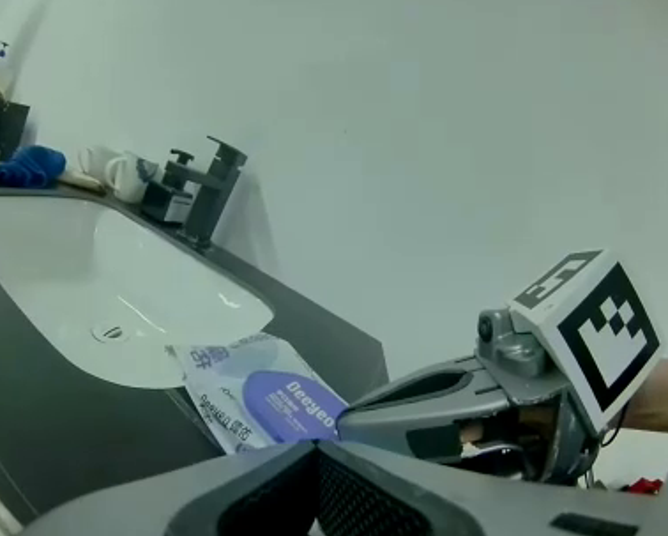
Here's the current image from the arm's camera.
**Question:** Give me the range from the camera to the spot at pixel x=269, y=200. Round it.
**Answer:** Maybe 49 centimetres.

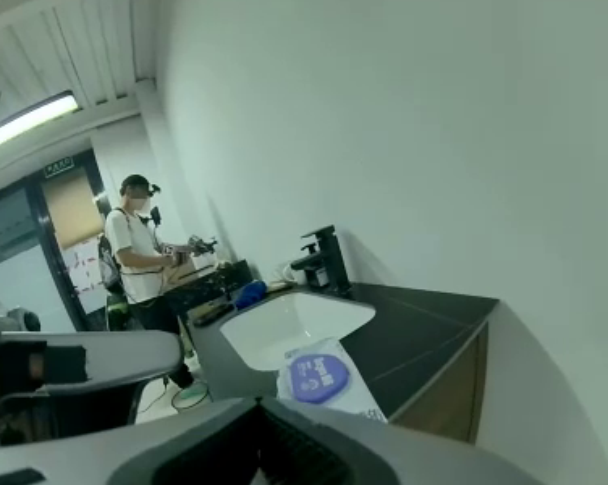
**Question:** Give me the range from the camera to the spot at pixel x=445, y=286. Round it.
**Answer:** Maybe 48 centimetres.

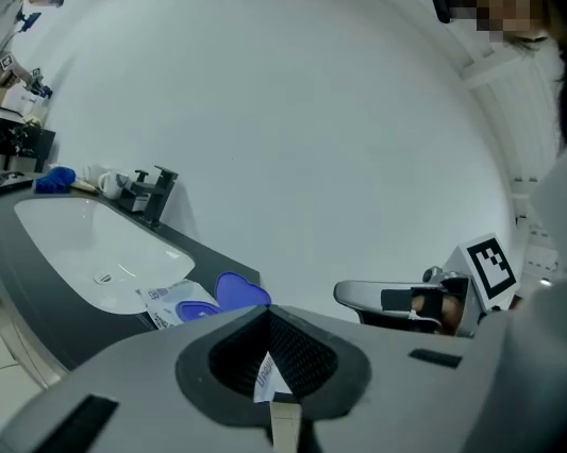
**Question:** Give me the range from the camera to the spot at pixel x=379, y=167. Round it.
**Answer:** Maybe 50 centimetres.

